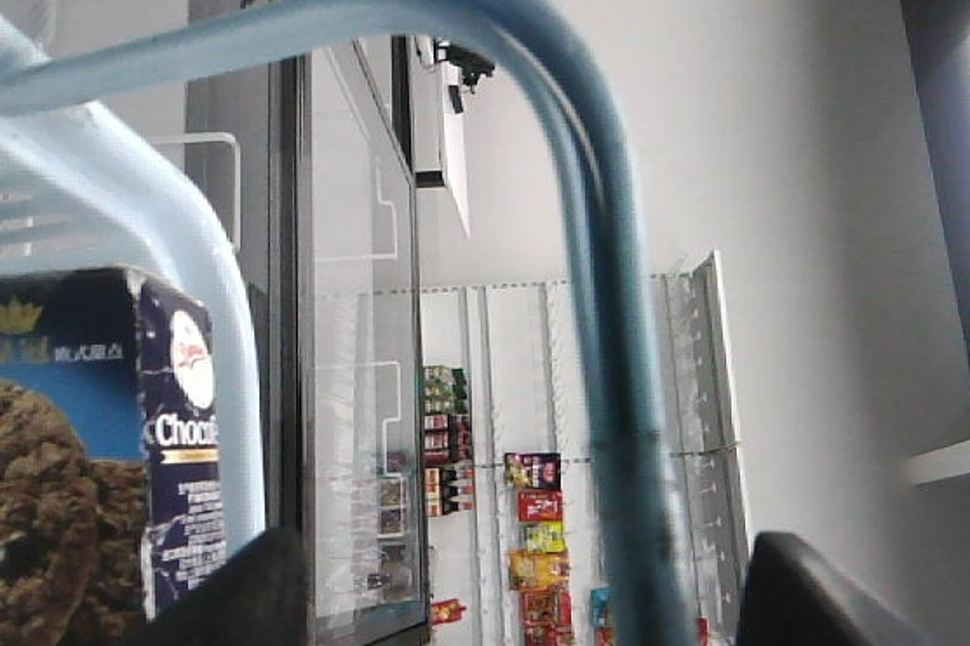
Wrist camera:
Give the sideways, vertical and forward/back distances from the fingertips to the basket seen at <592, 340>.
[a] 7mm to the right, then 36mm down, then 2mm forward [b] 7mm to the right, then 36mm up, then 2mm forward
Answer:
[b]
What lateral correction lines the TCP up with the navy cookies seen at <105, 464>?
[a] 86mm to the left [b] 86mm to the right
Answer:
[a]
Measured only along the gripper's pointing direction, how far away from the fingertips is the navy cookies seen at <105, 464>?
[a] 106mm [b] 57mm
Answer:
[b]
